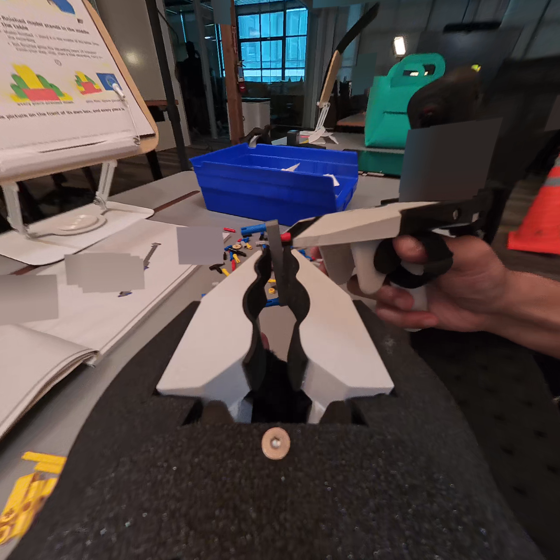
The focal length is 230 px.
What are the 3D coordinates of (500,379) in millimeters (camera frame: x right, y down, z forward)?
(179, 81, 191)

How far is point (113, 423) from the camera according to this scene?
5.6 centimetres

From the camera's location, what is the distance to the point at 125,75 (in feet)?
1.328

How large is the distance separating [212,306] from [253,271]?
28 millimetres

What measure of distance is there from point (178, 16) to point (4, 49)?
642.6 cm

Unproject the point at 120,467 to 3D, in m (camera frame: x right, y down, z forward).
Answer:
(-0.031, 0.037, 0.046)

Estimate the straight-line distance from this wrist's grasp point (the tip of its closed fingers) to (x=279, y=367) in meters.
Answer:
0.116

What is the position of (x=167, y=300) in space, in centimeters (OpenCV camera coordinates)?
(-13.9, 2.5, 29.0)

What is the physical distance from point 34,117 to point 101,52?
0.172 meters

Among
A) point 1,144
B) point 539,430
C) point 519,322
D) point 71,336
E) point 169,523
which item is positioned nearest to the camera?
point 169,523

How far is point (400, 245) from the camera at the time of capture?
5.84 inches

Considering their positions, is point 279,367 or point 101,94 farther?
point 101,94

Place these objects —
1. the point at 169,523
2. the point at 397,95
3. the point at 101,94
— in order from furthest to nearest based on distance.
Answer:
the point at 397,95 > the point at 101,94 > the point at 169,523

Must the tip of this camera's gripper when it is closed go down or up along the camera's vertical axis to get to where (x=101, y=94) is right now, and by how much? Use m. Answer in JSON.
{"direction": "up", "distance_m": 0.278}

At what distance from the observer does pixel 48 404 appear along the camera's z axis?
192 mm

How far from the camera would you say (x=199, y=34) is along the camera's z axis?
14.243 ft

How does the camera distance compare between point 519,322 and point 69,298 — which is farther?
point 69,298

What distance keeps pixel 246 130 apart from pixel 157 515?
567.0 cm

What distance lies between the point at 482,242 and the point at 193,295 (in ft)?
0.948

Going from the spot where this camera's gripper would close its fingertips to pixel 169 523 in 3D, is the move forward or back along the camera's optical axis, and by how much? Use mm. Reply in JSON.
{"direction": "back", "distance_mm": 113}

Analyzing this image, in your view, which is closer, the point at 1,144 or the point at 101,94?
the point at 1,144

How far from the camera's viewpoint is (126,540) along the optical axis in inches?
1.50

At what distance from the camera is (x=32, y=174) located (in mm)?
300

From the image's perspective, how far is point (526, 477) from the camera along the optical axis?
142mm

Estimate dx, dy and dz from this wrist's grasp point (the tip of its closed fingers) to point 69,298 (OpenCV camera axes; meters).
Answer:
(-0.255, 0.037, 0.131)

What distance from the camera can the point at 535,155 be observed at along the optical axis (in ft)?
2.479

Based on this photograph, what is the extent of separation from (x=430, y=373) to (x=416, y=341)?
0.610 ft
